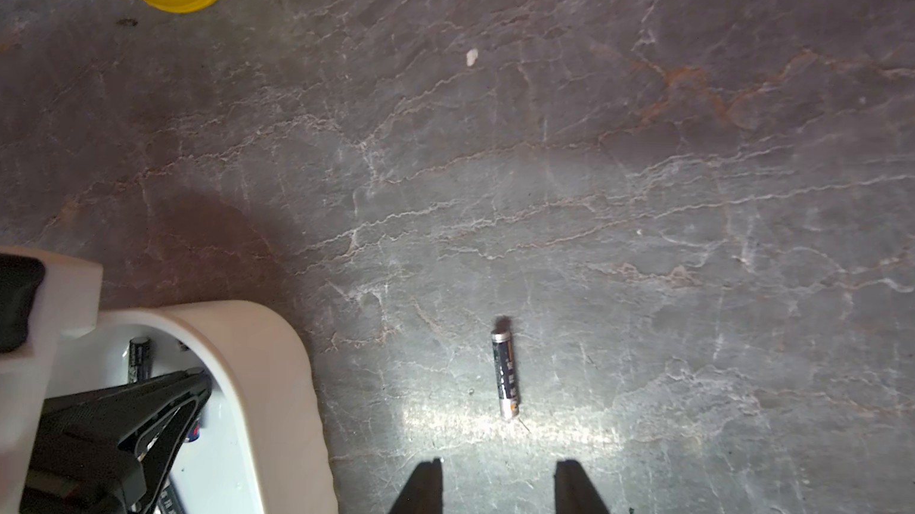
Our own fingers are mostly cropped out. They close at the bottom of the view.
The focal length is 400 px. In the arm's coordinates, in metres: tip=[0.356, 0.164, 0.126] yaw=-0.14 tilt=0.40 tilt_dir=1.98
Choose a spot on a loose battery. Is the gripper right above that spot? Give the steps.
Loose battery: at (503, 376)
Spot straight below the gripper: (542, 334)
Gap right in the picture: about -0.018 m
Gap up in the picture: about -0.020 m
Picture right, in the arm's axes = (cos(yaw), sin(yaw)) = (cos(-0.14), sin(-0.14)) = (0.990, -0.140)
Picture up, in the arm's axes = (-sin(yaw), cos(yaw)) = (0.140, 0.990)
Move = gap right * picture right + gap up * picture up = -0.018 * (0.990, -0.140) + (-0.020) * (0.140, 0.990) = (-0.021, -0.017) m
Target = tip + move = (0.356, 0.164) + (-0.021, -0.017) = (0.335, 0.147) m
Distance to move = sqrt((-0.021)^2 + (-0.017)^2) = 0.027 m
Lined up (within 0.02 m)? 0.027 >= 0.02, so no
